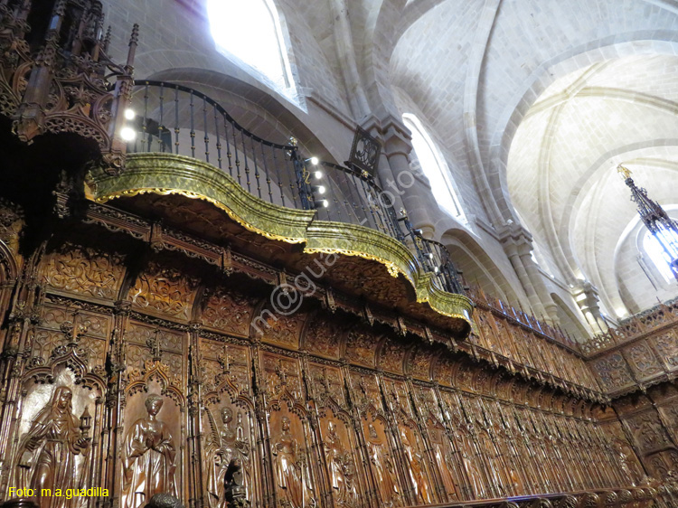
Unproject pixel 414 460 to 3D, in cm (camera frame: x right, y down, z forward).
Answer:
(107, 293, 689)

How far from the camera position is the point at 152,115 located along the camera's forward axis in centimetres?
766

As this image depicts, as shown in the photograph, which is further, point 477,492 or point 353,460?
point 477,492

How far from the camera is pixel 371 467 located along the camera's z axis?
6.11 metres

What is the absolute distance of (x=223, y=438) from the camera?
4875 millimetres

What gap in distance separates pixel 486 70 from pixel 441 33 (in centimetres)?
221

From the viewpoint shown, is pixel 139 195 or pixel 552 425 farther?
pixel 552 425

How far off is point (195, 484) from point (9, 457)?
60.5 inches

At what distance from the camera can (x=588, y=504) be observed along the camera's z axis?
6.51 m

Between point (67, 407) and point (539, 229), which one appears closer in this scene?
point (67, 407)

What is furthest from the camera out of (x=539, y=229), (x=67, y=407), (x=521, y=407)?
(x=539, y=229)

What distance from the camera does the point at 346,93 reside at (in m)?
13.2

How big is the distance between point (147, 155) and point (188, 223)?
0.87 meters

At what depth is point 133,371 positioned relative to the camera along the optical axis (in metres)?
4.55

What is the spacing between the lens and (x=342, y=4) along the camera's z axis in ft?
44.0

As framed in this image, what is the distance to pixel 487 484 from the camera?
25.7 feet

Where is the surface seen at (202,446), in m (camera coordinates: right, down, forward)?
(-1.29, 1.83, 4.62)

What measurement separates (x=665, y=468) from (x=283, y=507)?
1187 centimetres

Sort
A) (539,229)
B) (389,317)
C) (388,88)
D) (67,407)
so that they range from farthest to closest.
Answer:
(539,229), (388,88), (389,317), (67,407)

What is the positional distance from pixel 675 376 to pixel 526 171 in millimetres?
13226

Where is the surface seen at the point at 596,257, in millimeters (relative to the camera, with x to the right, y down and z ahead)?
(15141, 186, 28656)

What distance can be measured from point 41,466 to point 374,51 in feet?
41.8

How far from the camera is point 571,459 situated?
10.9m
